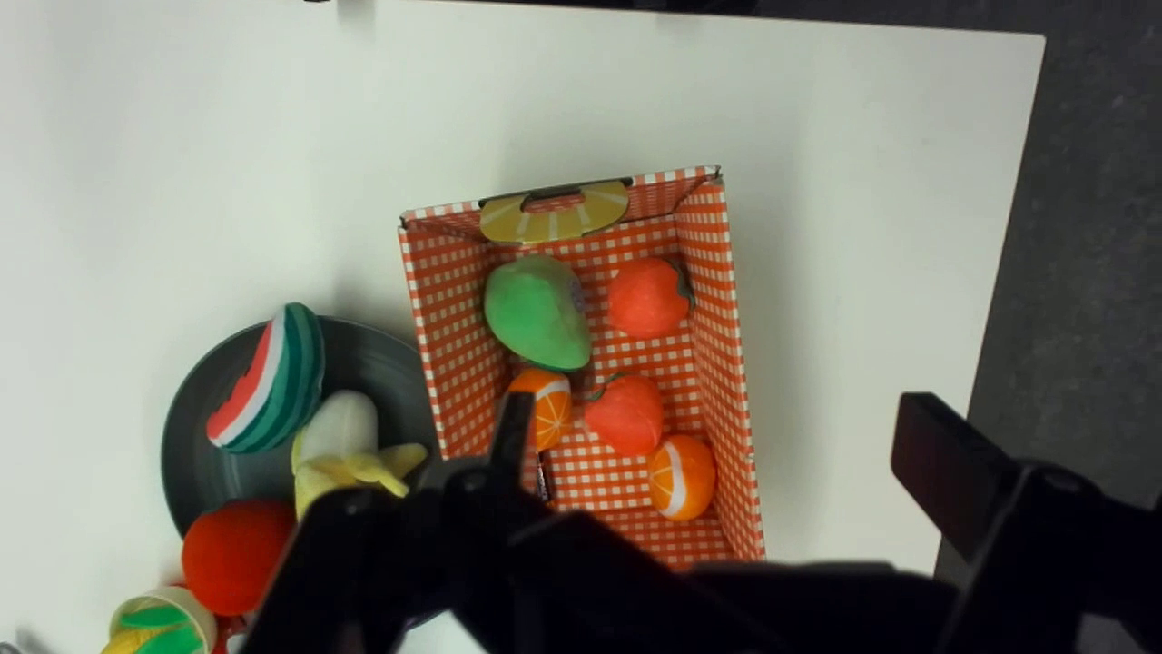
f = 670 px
how wide would u say the green pear plush toy is
6.3 cm
Please estimate how far the green pear plush toy near (536,312) lies from the peeled banana near (339,446).
17.1 cm
